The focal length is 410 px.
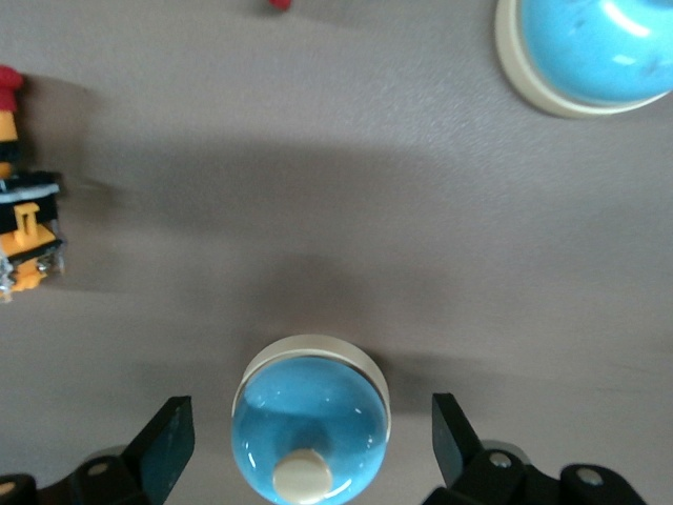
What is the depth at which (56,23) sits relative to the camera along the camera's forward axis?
0.455 ft

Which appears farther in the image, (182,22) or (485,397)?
(485,397)

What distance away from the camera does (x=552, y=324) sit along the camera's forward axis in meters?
0.158

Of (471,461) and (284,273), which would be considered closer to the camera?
(471,461)

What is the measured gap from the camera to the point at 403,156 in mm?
145

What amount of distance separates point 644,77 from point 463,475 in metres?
0.115

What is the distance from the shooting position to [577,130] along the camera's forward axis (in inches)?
5.53

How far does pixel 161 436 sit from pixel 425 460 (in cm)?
11.1

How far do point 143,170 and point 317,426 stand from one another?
0.364ft

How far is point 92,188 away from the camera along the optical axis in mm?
152

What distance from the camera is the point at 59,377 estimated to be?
0.565ft

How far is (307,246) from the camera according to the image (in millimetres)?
155

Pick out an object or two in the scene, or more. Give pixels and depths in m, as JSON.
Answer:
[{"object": "bell", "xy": [309, 427], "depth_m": 0.137}]

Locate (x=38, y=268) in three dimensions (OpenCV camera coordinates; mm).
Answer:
(-111, 5, 149)

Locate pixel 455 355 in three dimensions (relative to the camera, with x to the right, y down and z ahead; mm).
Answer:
(47, 40, 163)

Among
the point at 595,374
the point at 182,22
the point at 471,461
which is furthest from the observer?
the point at 595,374

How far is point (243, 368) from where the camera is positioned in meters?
0.169

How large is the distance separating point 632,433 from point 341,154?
0.165 m
